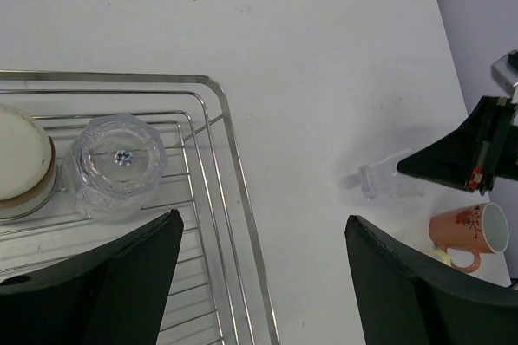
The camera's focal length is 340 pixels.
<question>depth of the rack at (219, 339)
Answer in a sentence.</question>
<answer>Seen from the camera, the rack lies at a depth of 0.377 meters.</answer>
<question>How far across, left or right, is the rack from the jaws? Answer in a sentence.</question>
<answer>The horizontal offset in the image from the tool tip to the rack is 0.058 meters left.</answer>
